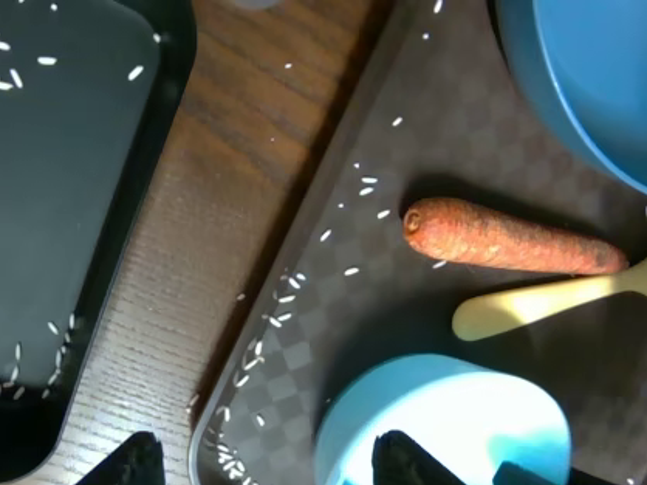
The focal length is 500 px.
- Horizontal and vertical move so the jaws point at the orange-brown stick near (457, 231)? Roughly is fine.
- 79 millimeters right and 0 millimeters up.
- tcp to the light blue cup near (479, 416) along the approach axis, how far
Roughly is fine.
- About 110 millimeters.
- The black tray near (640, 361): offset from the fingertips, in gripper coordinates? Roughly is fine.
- 214 millimeters right, 94 millimeters down and 163 millimeters forward.
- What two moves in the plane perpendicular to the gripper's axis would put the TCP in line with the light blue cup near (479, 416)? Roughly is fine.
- 101 millimeters right and 87 millimeters down.
